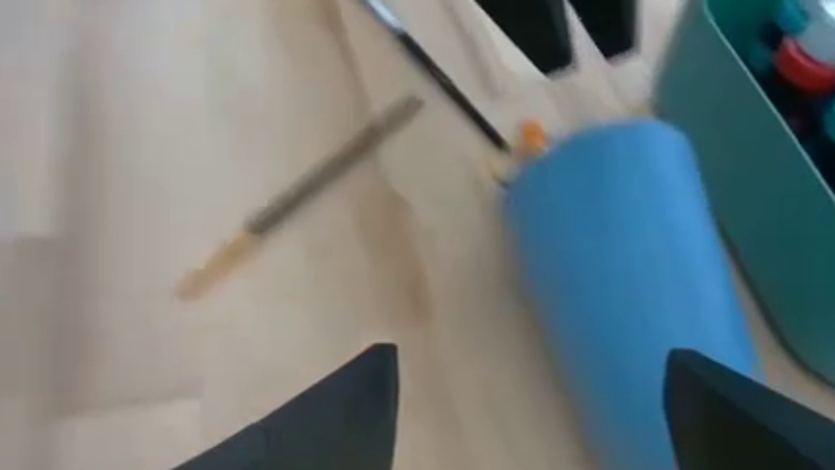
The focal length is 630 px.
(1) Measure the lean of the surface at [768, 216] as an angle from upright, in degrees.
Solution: 9 degrees.
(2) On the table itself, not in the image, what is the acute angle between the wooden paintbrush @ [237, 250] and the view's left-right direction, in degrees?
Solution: 57 degrees.
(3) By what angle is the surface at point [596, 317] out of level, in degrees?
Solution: 60 degrees.
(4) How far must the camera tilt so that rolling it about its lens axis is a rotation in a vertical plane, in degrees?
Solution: 49 degrees.
